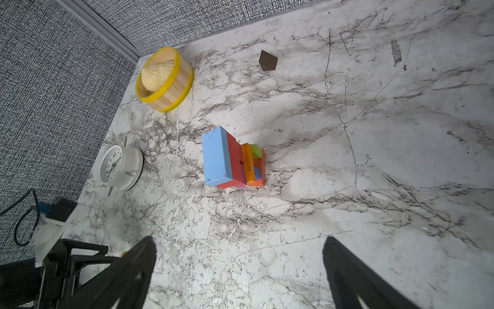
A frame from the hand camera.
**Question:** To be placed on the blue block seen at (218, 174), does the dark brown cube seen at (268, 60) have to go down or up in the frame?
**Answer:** down

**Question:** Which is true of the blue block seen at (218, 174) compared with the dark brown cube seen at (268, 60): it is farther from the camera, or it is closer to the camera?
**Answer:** closer

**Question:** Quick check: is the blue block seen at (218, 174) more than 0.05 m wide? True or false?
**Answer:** false

